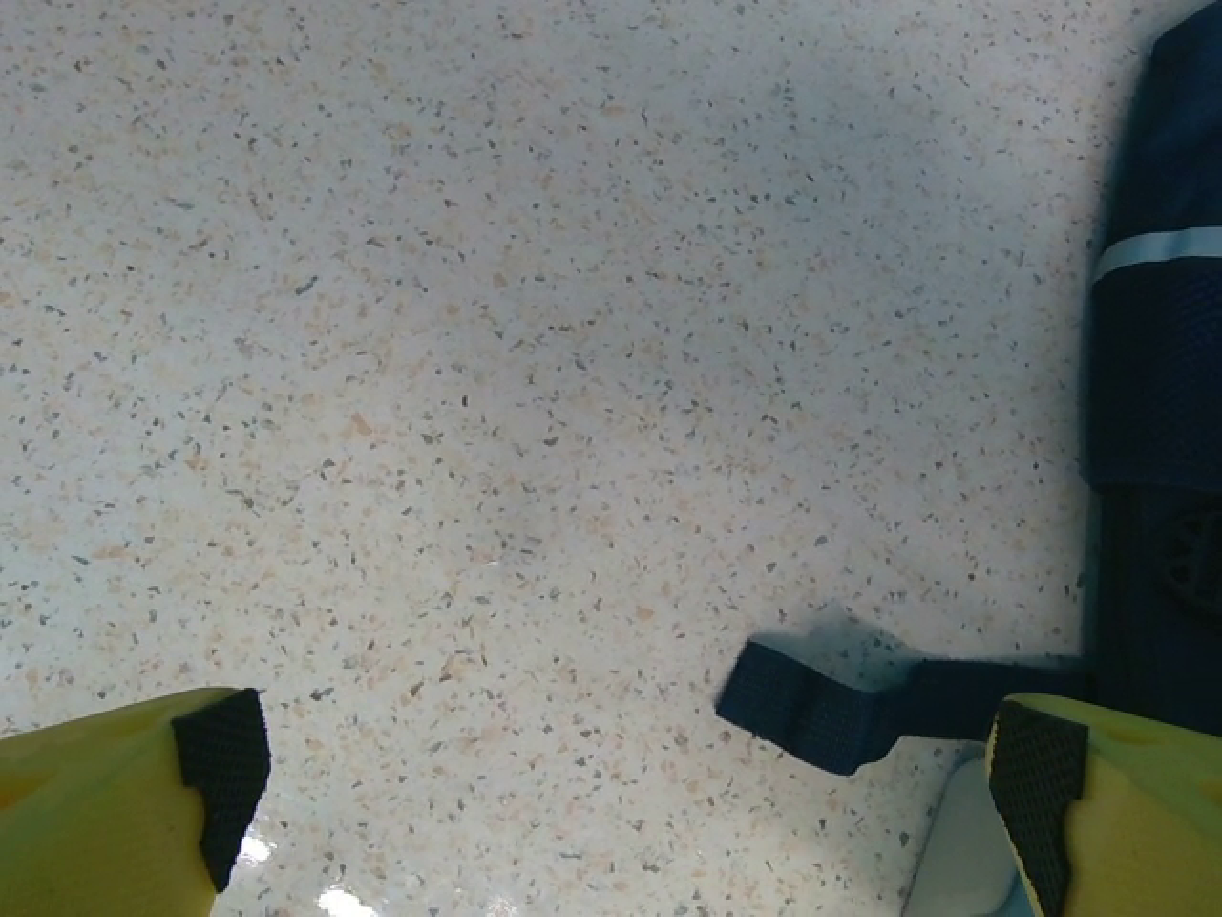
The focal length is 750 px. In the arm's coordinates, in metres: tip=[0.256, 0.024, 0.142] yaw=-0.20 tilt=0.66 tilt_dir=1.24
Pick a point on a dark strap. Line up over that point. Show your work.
Dark strap: pixel (841, 705)
Going straight down, the gripper lands at: (574, 659)
Gap right in the picture ≈ 0.080 m
Gap up in the picture ≈ -0.014 m
Picture right, in the arm's axes = (cos(yaw), sin(yaw)) = (cos(-0.20), sin(-0.20)) = (0.980, -0.199)
Picture up, in the arm's axes = (-sin(yaw), cos(yaw)) = (0.199, 0.980)
Move = gap right × picture right + gap up × picture up = 0.080 × (0.980, -0.199) + (-0.014) × (0.199, 0.980) = (0.076, -0.030) m
Target = tip + move = (0.256, 0.024) + (0.076, -0.030) = (0.332, -0.006) m
Distance to move = √(0.076² + (-0.030)²) = 0.082 m
Lined up before moving (within 0.02 m)? 0.082 ≥ 0.02, so no
